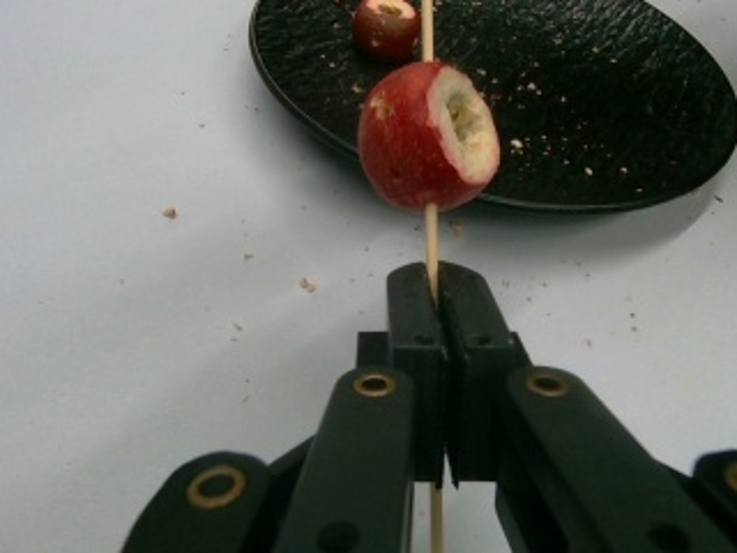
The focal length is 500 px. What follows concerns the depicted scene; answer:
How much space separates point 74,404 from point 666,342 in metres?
0.172

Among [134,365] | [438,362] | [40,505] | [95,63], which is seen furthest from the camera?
[95,63]

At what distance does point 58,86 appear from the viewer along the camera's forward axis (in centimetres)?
20.5

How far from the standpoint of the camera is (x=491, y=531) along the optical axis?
0.388 feet

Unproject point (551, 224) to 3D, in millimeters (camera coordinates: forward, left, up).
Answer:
(183, -68, 19)

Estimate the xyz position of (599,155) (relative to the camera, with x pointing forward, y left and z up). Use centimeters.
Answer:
(18.9, -8.9, 4.6)

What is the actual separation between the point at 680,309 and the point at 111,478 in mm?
175

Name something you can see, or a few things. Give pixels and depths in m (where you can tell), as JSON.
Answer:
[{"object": "thin wooden skewer", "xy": [429, 236]}, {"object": "cored red fruit", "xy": [427, 137], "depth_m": 0.082}]

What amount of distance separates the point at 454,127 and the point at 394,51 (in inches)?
5.85

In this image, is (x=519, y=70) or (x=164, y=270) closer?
(x=164, y=270)

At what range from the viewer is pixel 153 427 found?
127 mm

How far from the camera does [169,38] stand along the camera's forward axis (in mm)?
234

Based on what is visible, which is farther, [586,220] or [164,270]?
[586,220]

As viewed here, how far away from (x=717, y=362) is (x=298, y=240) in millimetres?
139

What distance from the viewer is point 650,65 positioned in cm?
23.2

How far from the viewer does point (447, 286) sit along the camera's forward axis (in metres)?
0.089

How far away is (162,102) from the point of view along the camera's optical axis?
205 millimetres

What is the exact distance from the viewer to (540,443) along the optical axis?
0.055 meters
